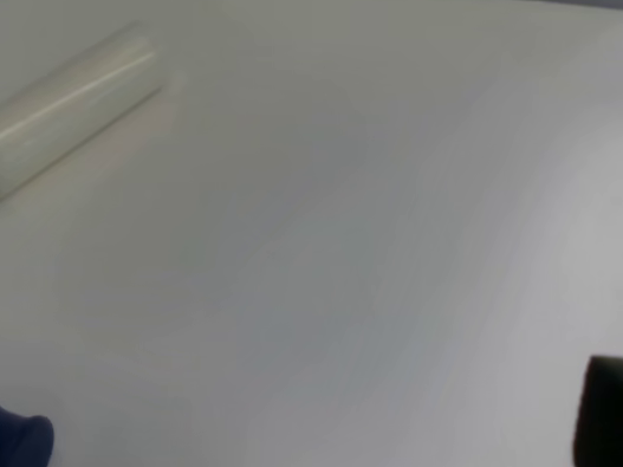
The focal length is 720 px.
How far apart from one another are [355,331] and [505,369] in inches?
3.41

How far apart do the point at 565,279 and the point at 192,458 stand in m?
0.245

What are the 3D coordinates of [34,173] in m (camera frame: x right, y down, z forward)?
(-0.175, -0.038, 0.467)

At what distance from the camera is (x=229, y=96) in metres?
0.532

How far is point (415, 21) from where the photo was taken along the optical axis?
0.596 meters

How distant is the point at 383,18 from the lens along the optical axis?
1.957ft

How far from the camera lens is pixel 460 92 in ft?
1.786

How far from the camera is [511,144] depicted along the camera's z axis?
51.3cm

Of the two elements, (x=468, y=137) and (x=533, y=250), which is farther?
(x=468, y=137)

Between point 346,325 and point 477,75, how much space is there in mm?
247

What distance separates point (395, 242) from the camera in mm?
456

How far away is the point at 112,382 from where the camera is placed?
39.1cm

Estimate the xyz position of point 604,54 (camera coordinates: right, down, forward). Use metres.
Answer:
(0.230, -0.140, 0.579)

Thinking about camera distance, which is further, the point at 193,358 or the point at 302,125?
the point at 302,125

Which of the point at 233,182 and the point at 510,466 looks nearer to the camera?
the point at 510,466

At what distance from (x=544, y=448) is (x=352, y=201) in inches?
7.53

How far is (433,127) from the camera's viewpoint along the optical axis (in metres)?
0.521

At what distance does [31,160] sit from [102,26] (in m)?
0.164

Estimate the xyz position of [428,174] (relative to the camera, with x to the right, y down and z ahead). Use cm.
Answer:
(7.9, -4.0, 49.2)

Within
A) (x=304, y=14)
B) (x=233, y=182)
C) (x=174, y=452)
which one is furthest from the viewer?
(x=304, y=14)

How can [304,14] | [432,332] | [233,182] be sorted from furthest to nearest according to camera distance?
[304,14] → [233,182] → [432,332]

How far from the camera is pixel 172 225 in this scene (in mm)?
457

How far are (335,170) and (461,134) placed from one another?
0.098m
